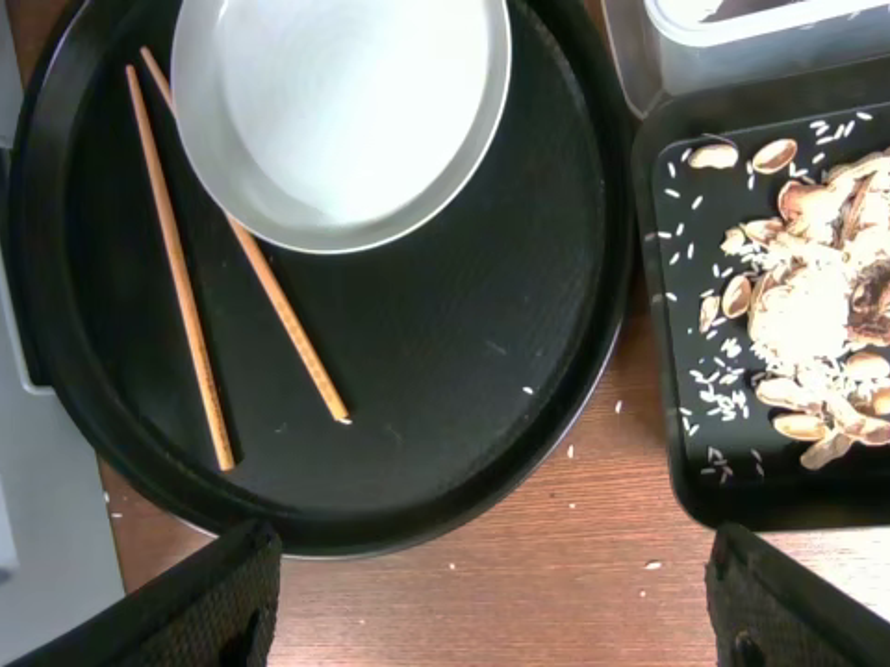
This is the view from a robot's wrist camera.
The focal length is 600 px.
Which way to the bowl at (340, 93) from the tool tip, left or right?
Left.
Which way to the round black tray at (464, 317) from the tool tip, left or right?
Left.
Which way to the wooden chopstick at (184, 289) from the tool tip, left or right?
Left.
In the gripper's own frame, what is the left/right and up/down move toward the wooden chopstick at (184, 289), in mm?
180 millimeters left, then 51 millimeters down.
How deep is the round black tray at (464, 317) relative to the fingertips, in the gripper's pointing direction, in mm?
Approximately 219 millimeters.
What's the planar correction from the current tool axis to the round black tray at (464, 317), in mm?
15 millimeters left, then 53 millimeters down.
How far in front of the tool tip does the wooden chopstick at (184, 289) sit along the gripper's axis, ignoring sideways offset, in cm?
Approximately 25.5 centimeters.
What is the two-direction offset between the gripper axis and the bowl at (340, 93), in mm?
83 millimeters left, then 54 millimeters up.
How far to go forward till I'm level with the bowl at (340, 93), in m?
Approximately 0.275 meters.
